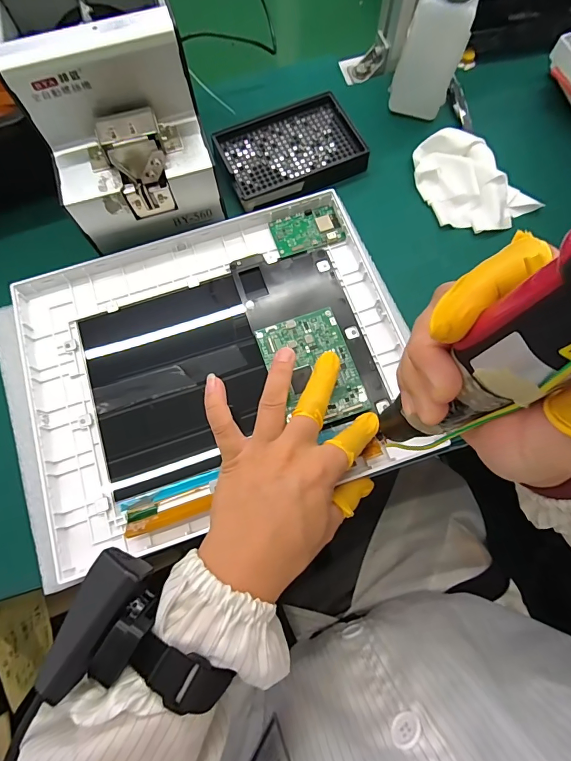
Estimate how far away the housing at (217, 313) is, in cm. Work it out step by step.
Opposite edges: (35, 435), (408, 326)
Real span ≈ 33.0 cm
Apparent span = √((408 − 35)² + (435 − 326)²) = 389 px
Focal length ≈ 400 px
Depth = focal length × real span / apparent span = 400 × 33.0 / 389 = 33.9 cm
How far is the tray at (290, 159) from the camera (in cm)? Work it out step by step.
Opposite edges: (229, 180), (358, 132)
Real span ≈ 14.1 cm
Apparent span = √((358 − 229)² + (180 − 132)²) = 138 px
Depth = focal length × real span / apparent span = 400 × 14.1 / 138 = 40.9 cm
